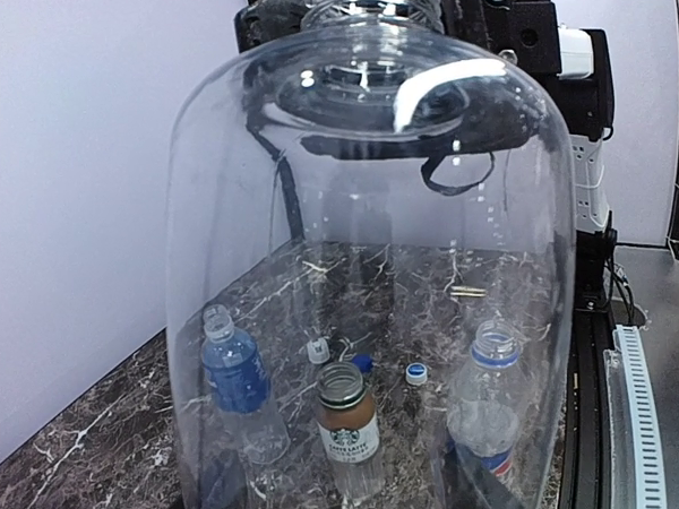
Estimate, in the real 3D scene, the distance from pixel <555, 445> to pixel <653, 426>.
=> 137 mm.
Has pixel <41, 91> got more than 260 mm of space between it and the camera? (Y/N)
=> Y.
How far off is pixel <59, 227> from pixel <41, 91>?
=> 233 mm.
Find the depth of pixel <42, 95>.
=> 466 mm.
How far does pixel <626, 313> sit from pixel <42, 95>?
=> 1037 mm.
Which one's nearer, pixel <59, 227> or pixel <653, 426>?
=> Pixel <653, 426>.
